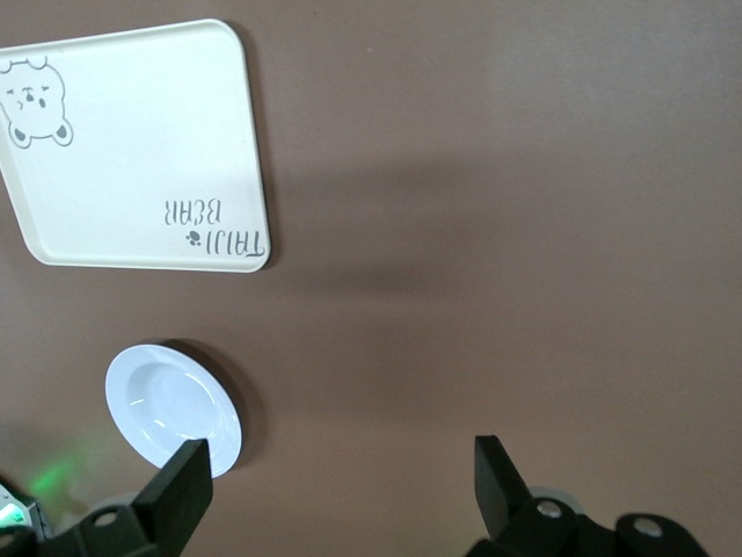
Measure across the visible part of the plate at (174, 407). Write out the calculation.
Real size ≈ 21.7 cm
Edge pixels: (117, 355), (229, 468)
Size in pixels = √((229 - 117)² + (468 - 355)²) = 159 px
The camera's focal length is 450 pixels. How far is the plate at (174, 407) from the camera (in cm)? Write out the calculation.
Distance = focal length · real size / size in pixels = 450 · 21.7 / 159 = 61.4 cm
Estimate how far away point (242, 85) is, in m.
0.460
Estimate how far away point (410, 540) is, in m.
0.613
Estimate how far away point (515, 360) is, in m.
0.479
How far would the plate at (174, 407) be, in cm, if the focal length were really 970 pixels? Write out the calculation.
Distance = focal length · real size / size in pixels = 970 · 21.7 / 159 = 132.4 cm
